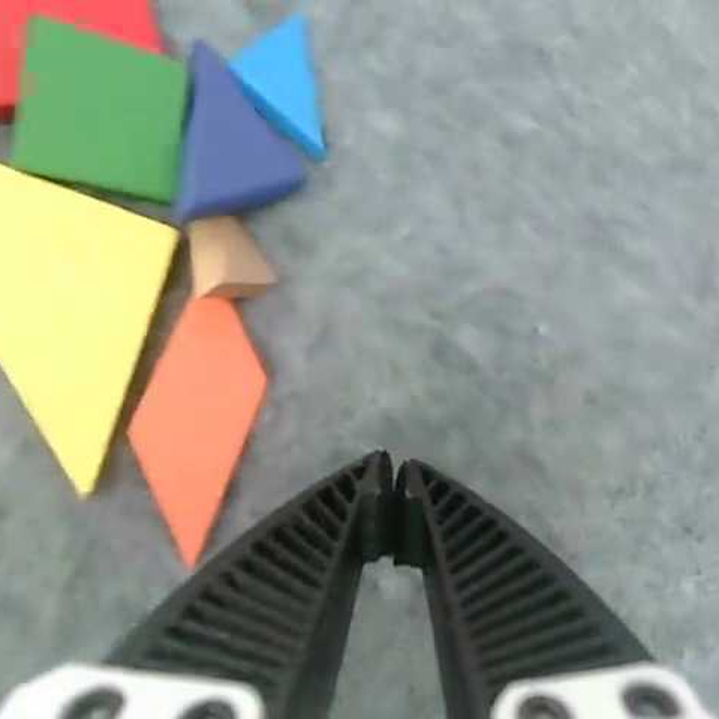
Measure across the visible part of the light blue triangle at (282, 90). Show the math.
Actual size ≈ 2.0 cm
Endpoints: (250, 96), (316, 84)
Size in the image = √((316 − 250)² + (96 − 84)²) = 67 px
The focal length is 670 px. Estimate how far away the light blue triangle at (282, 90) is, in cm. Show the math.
Depth = focal length × actual size ÷ size in the image = 670 × 2.0 ÷ 67 = 20.0 cm
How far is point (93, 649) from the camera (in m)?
0.15
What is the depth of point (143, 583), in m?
0.16
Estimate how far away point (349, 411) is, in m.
0.19
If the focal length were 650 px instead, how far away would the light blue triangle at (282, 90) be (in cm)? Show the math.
Depth = focal length × actual size ÷ size in the image = 650 × 2.0 ÷ 67 = 19.4 cm
